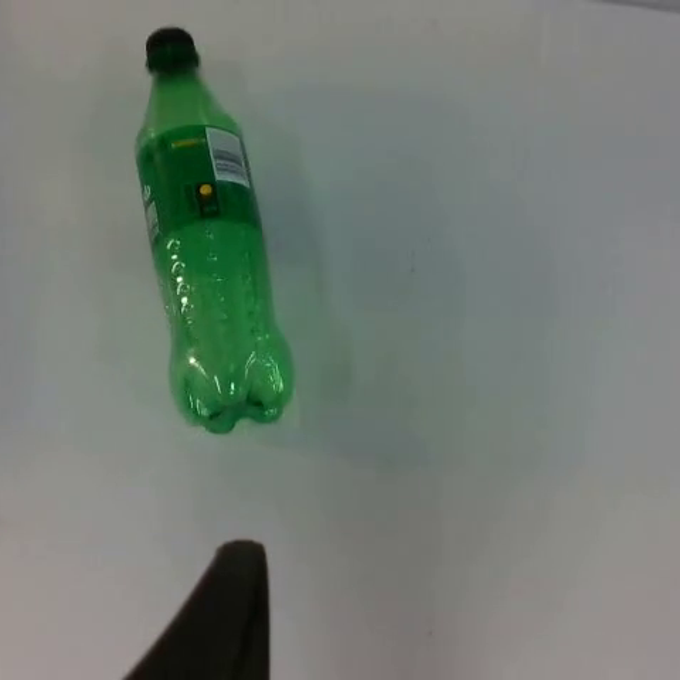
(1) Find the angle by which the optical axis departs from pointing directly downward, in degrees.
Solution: roughly 26°
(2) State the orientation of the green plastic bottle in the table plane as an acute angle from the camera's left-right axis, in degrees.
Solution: roughly 78°
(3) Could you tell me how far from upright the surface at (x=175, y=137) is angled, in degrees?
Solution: roughly 78°
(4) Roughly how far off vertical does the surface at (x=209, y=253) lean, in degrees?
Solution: roughly 77°
